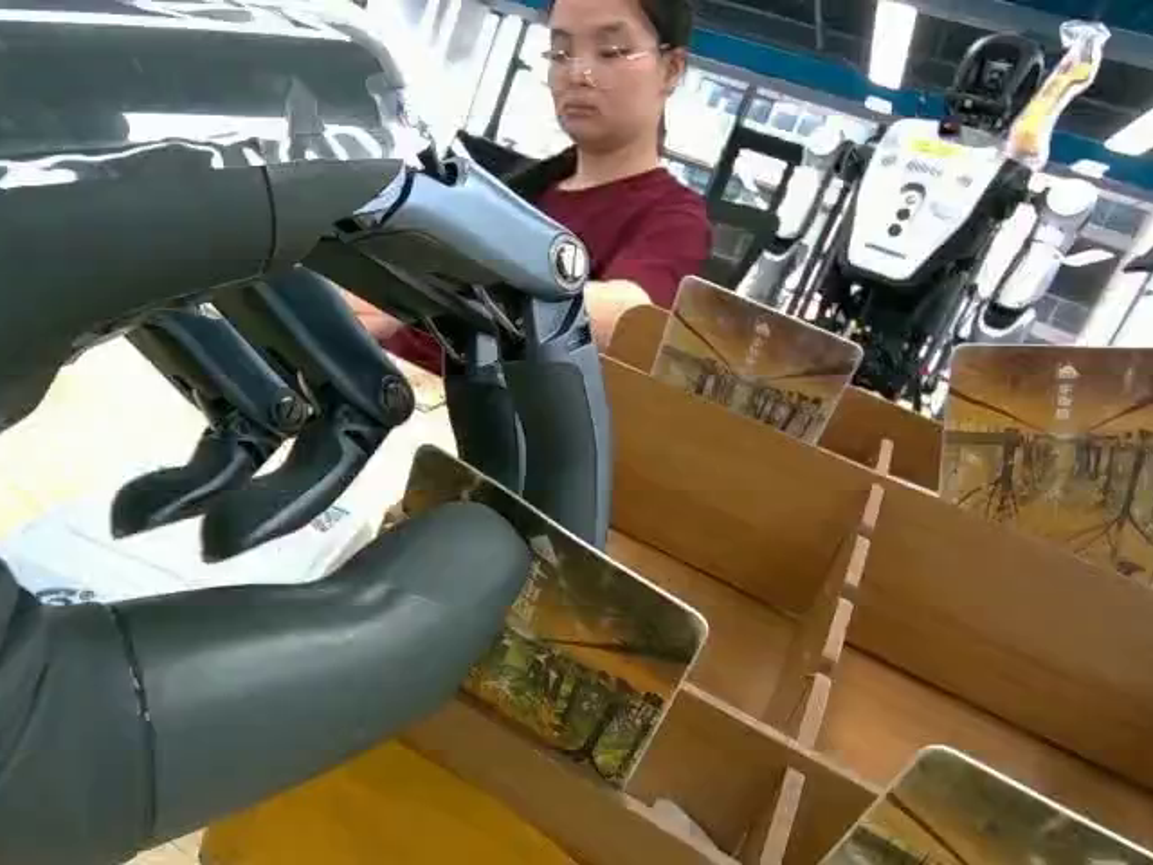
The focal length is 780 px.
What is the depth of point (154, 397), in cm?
39.9
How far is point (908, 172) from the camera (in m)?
1.70
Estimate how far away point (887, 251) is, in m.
1.71
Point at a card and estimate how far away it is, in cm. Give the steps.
Position in the image: (743, 355)
Edge pixels: (668, 324), (841, 397)
Apparent size = √((841 − 668)² + (397 − 324)²) = 188 px
True size ≈ 5.2 cm
Depth = focal length × true size ÷ apparent size = 780 × 5.2 ÷ 188 = 21.6 cm
